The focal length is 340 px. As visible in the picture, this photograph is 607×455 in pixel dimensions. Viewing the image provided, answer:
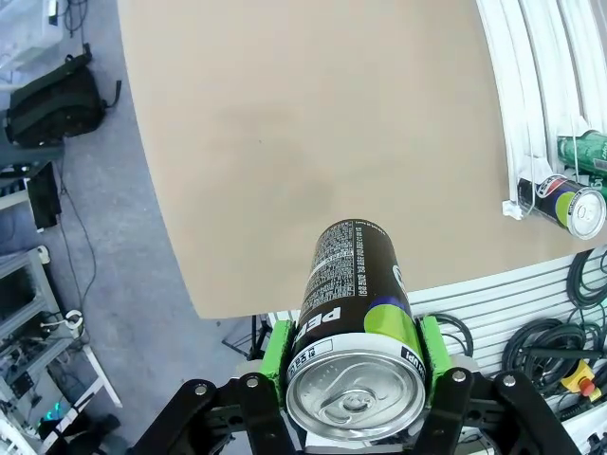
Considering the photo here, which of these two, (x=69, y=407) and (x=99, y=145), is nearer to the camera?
(x=99, y=145)

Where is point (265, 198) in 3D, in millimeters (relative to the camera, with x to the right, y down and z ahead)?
(-52, -45, 460)

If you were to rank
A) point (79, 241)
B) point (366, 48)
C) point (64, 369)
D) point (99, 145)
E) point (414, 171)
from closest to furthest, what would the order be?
point (366, 48) → point (414, 171) → point (99, 145) → point (79, 241) → point (64, 369)

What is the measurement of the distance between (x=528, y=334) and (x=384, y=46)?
652 millimetres

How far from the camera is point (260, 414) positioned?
89mm

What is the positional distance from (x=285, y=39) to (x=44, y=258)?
6.477 ft

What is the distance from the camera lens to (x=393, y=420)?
0.361ft

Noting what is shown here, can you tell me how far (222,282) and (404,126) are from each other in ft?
1.125

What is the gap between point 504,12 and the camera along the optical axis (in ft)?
1.094

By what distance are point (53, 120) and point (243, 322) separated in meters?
1.294

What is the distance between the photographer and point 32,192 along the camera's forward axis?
1472mm

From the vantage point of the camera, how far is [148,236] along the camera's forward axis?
1512mm

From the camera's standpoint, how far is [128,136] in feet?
4.475

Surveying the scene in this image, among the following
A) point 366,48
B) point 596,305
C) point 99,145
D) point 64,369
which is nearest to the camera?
point 366,48

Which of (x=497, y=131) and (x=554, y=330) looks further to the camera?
(x=554, y=330)

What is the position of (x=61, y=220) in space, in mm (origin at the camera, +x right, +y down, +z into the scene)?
(-1329, -63, 1563)

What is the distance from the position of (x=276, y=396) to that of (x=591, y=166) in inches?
16.98

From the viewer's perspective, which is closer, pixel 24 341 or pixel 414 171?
pixel 414 171

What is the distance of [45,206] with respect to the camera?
1.494m

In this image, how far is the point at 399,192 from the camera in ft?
1.431

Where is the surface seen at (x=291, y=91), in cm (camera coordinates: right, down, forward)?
(-1.5, -17.8, 41.1)

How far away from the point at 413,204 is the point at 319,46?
23.7 cm

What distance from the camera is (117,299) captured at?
1.670 m
